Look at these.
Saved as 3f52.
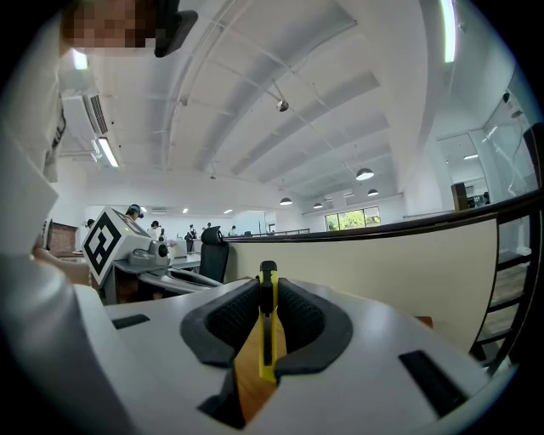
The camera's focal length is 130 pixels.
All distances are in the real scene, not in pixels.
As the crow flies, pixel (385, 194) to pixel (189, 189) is 7.4 meters.
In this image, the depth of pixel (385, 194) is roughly 4.2 meters.
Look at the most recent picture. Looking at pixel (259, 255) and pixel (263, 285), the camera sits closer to pixel (263, 285).
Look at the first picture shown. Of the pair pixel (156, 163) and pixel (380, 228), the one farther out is pixel (156, 163).
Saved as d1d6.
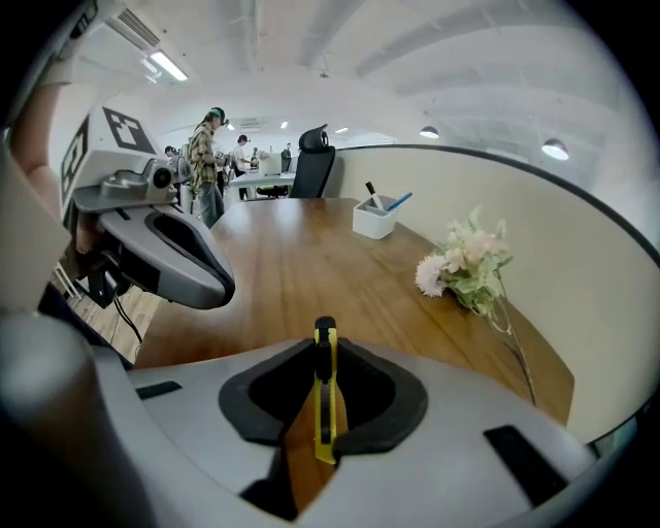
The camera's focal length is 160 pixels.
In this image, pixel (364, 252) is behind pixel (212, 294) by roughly 0.2 meters.
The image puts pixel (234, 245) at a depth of 0.3 meters.
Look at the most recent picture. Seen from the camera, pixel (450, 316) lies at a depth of 0.2 meters.
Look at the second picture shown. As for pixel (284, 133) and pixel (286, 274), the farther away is pixel (284, 133).
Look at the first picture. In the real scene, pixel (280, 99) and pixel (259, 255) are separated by 2.3 meters, point to point.
